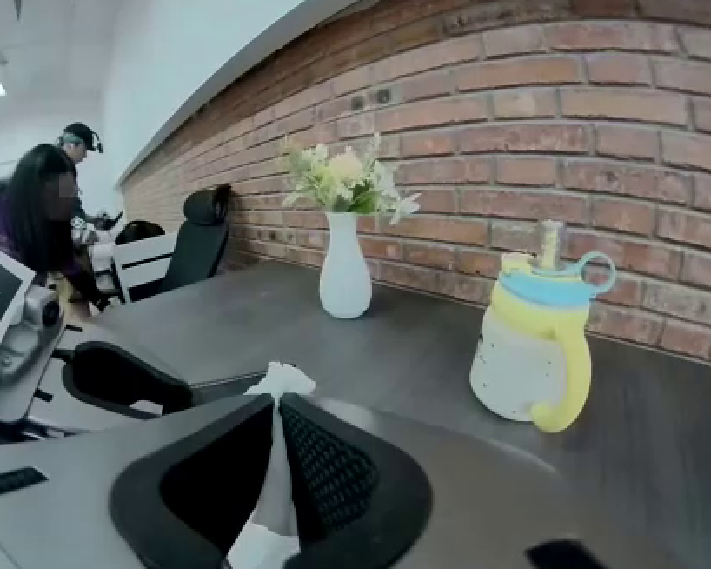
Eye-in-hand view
Question: Could you estimate how far point (430, 328) is from the camera, in mm?
Answer: 492 mm

Question: What distance is there between point (461, 296) and point (430, 328), in mm?
Answer: 139 mm

Question: Give me the depth of point (412, 406). Answer in mm.
Answer: 322 mm

Question: How far does point (461, 296) lie from the point of view of this shot, in mm?
Answer: 581 mm

Question: Who is nearer to the camera, point (155, 181) or point (369, 374)?
Answer: point (369, 374)

